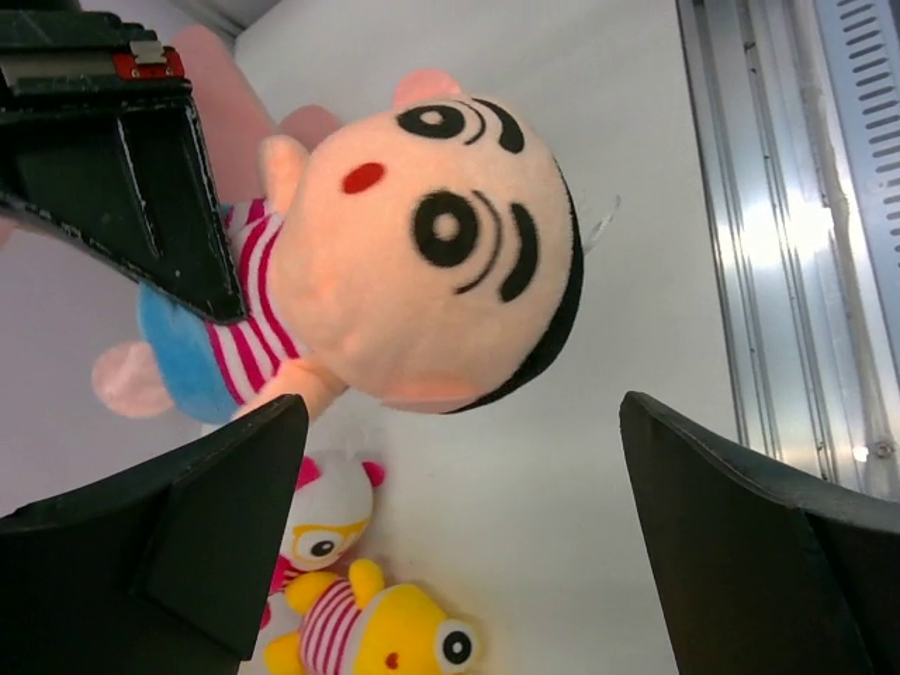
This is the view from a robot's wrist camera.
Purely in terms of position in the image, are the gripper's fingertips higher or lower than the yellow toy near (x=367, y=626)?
In the image, the gripper's fingertips appear higher than the yellow toy near (x=367, y=626).
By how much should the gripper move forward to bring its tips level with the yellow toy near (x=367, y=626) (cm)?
2.6cm from the fingertips.
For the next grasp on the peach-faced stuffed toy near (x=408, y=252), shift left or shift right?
Easy: left.
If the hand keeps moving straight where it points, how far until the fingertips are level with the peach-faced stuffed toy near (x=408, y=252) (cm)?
3.7cm more.
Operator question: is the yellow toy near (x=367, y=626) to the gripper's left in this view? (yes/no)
Yes.
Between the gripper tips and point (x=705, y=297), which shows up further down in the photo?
The gripper tips are further down in the photo.
